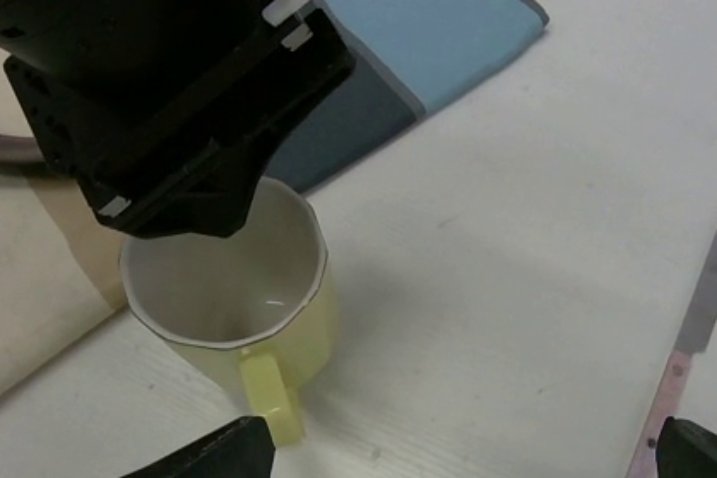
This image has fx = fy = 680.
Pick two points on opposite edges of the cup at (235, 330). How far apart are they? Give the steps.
Physical size ≈ 6.7 cm
Opposite edges: (179, 355), (333, 288)
Apparent size = √((333 − 179)² + (355 − 288)²) = 168 px
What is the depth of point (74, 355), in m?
0.37
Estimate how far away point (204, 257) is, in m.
0.31
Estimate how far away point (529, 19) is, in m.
0.47
